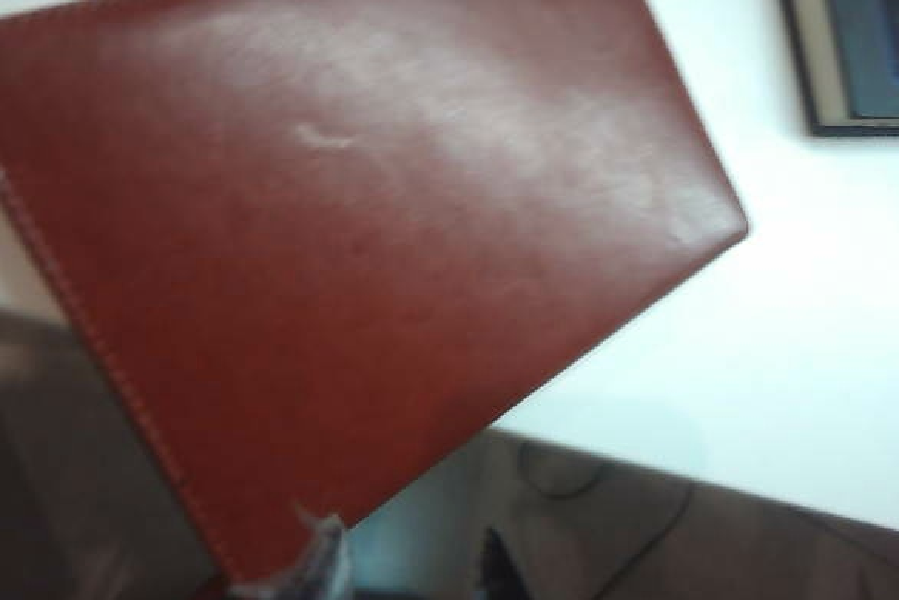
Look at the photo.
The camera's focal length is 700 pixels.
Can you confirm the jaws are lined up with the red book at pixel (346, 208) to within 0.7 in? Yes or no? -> no
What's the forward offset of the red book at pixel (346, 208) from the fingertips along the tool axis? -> 4.4 in
